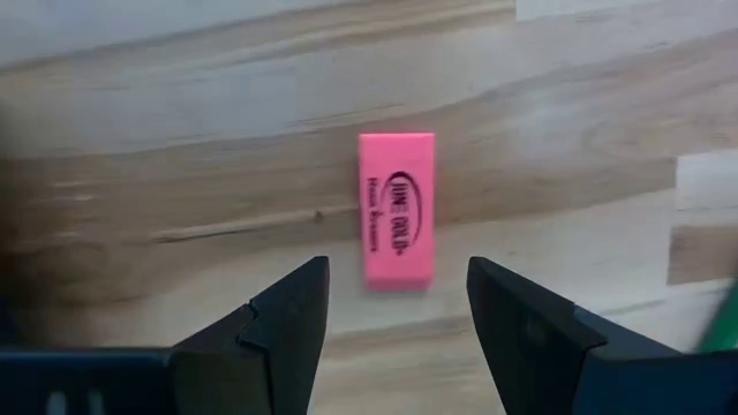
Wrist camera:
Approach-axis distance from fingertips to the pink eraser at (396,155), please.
Roughly 0.9 centimetres.
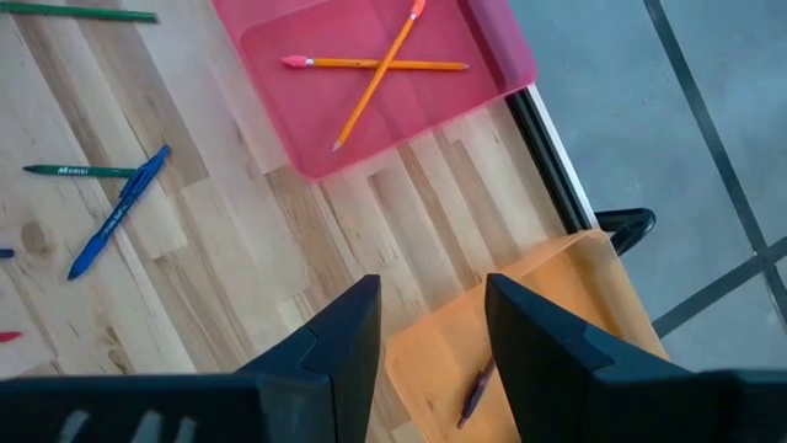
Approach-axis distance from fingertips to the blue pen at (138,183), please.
Roughly 25.2 centimetres.
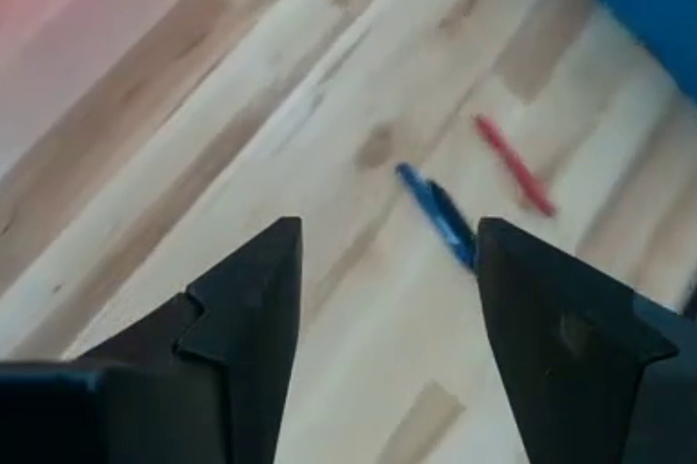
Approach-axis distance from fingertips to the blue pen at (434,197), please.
Roughly 25.6 centimetres.
